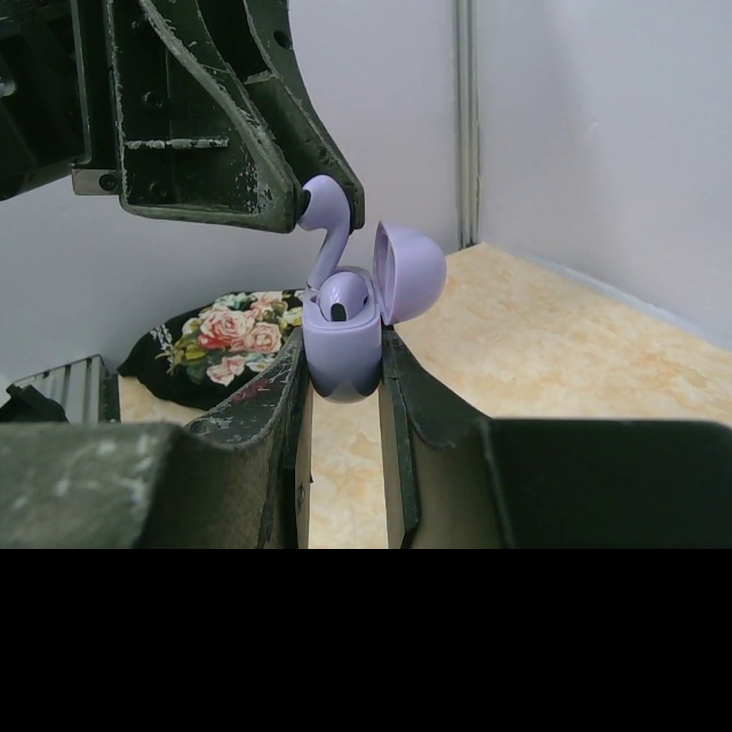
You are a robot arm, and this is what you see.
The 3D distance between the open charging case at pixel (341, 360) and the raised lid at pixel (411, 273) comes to 1.1 inches.
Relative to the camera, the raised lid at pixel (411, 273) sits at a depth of 4.3 inches.
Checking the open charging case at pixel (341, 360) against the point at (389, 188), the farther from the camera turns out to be the point at (389, 188).
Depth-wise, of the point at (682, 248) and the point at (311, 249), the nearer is the point at (682, 248).
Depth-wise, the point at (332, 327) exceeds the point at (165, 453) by 2.9 inches.
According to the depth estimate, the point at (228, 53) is 6.3 inches from the camera.
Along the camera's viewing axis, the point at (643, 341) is 23.5 inches out.
